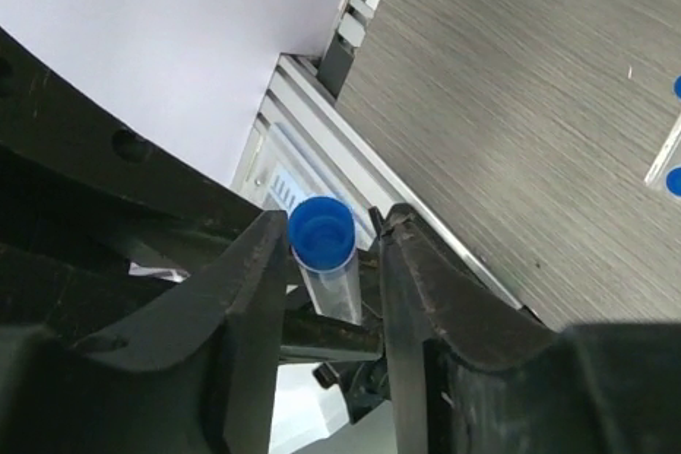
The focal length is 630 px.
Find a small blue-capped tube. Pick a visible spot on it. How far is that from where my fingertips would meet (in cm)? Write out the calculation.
Where the fingertips would meet: pixel (330, 221), depth ≈ 14.9 cm
Small blue-capped tube: pixel (322, 221), depth ≈ 12.4 cm
Ahead = object depth - fingertip depth = 12.4 - 14.9 = -2.5 cm
Right of the fingertips ≈ -0.1 cm
Down from the fingertips ≈ -0.3 cm
Total distance = √(ahead² + right² + down²) = √((-2.5)² + (-0.1)² + (-0.3)²) = 2.5 cm
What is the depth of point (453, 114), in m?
0.478
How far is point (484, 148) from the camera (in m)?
0.457
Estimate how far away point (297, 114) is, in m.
0.622
